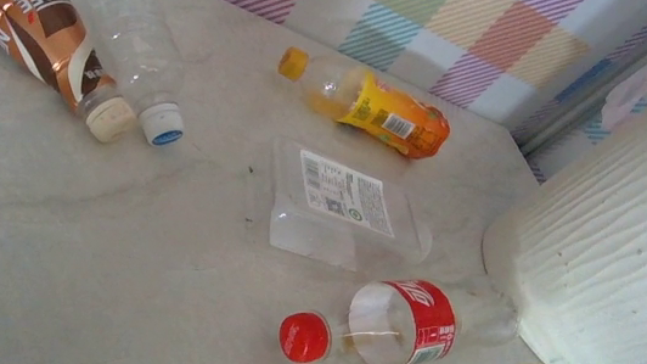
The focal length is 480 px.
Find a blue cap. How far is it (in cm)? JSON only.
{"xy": [165, 126], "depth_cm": 35.5}
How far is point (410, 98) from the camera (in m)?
0.522
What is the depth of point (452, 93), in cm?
73.6
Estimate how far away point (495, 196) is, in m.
0.635
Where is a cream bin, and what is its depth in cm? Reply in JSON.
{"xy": [594, 260], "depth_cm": 41.7}
